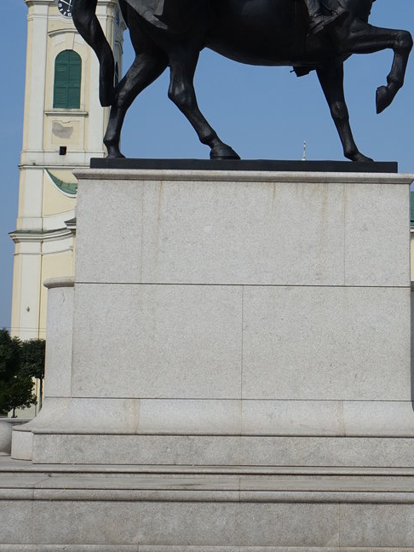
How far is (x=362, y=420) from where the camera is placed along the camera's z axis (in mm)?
10319

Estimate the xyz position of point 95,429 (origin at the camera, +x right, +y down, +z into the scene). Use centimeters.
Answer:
(-113, 156, 1036)

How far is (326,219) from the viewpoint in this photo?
10.6 meters

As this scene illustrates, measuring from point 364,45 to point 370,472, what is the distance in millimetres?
4785

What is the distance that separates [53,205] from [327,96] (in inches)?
2625

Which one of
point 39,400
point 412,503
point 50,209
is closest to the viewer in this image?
point 412,503

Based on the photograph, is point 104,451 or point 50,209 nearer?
point 104,451

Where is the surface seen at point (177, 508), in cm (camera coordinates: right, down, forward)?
(-26, 211, 919)

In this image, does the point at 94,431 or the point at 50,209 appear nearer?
the point at 94,431

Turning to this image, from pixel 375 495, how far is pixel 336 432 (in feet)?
3.95

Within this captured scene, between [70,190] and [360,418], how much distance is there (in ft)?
224

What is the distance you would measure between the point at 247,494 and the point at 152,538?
0.95 metres

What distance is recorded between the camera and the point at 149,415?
411 inches

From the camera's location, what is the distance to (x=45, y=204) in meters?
77.3

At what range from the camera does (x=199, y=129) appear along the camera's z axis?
460 inches

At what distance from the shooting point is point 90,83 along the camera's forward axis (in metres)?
79.6

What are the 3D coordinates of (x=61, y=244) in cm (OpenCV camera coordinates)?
(-1072, -233, 7457)

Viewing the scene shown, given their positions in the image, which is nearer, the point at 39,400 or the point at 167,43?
the point at 167,43

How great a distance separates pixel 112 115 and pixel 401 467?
533 centimetres

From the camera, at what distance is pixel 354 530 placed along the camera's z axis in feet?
30.1

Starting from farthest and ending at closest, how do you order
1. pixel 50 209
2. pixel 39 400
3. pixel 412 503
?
pixel 50 209, pixel 39 400, pixel 412 503

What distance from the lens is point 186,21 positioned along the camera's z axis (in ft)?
37.2

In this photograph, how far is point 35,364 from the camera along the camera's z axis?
6067cm
